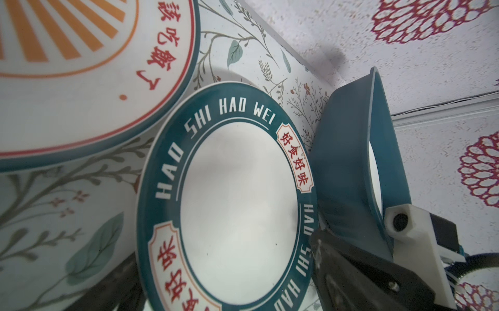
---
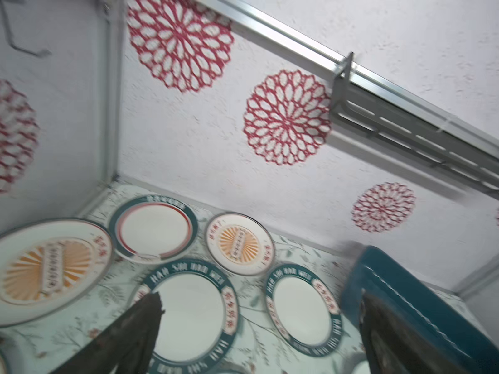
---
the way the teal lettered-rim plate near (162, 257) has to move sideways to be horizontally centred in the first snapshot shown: right.
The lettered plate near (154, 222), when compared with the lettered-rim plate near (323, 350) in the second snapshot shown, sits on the left.
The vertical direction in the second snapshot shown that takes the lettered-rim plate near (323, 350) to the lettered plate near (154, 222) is up.
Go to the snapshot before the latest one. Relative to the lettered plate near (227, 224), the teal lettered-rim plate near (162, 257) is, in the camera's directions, 3.1cm left, 0.1cm down and 3.9cm back.
